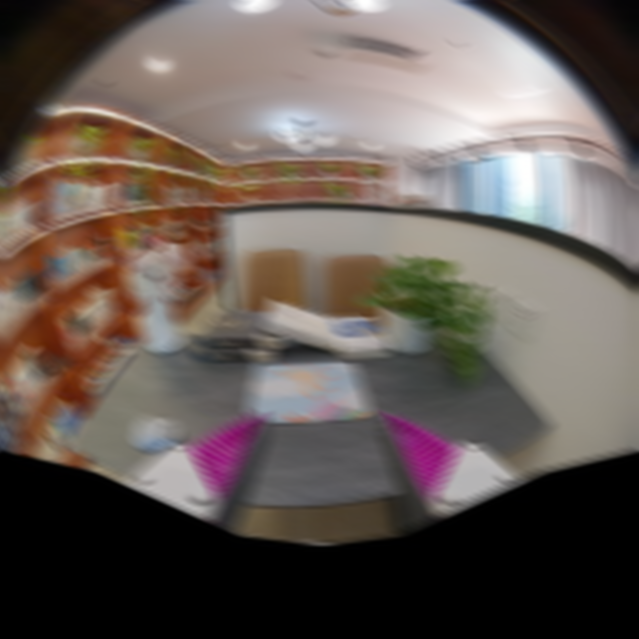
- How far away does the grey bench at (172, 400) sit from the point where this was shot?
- 0.50 m
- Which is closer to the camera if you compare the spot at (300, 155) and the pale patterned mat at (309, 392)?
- The pale patterned mat at (309, 392)
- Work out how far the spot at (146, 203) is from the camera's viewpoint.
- 1.76 m
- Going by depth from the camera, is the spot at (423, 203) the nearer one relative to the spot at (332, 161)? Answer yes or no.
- Yes
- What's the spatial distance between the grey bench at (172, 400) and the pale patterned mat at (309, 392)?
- 0.34 m
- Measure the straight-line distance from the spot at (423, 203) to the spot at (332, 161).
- 3.77 m
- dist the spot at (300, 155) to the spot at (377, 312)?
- 4.10 m
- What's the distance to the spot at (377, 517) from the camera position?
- 0.83 m
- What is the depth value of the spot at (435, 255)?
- 1.02 m
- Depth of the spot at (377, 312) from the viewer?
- 1.39 m
